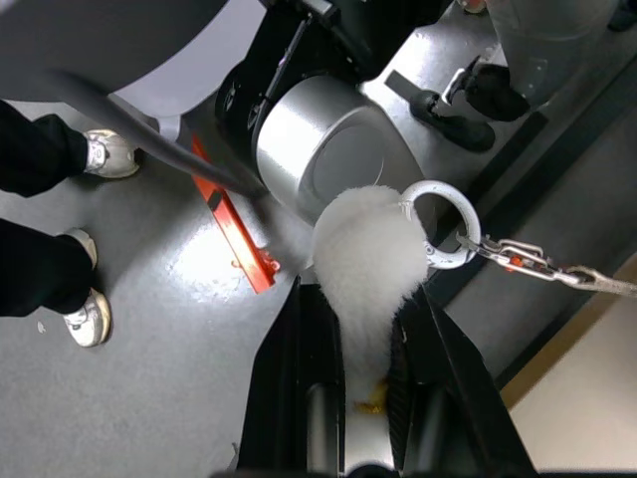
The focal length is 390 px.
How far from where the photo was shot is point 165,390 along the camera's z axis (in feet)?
2.966

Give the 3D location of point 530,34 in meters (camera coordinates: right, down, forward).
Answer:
(0.207, -0.194, 0.369)

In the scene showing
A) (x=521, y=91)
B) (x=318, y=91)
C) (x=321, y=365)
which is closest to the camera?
(x=321, y=365)

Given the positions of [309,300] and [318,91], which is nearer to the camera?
[309,300]

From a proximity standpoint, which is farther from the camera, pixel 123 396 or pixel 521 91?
pixel 123 396

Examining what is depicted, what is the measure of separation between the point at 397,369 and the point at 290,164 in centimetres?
16.7

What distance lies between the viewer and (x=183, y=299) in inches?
34.97

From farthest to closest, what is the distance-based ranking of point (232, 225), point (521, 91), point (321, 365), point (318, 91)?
point (232, 225) > point (521, 91) > point (318, 91) > point (321, 365)

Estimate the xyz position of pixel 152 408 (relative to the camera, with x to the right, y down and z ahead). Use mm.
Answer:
(-377, 399, 913)

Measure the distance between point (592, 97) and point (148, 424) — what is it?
1156mm

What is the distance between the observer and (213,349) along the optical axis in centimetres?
87.7

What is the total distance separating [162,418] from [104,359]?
0.201 m

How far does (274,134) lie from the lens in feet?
0.730

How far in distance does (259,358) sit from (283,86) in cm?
19.1

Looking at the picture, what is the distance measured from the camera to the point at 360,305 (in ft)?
0.242

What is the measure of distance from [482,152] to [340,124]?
0.625 metres

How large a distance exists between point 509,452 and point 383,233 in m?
0.040

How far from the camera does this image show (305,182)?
226 millimetres

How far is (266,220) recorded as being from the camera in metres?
0.835

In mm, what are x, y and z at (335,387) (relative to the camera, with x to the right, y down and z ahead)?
(4, 24, 64)

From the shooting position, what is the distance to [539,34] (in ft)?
1.192

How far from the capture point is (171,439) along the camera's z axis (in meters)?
0.906
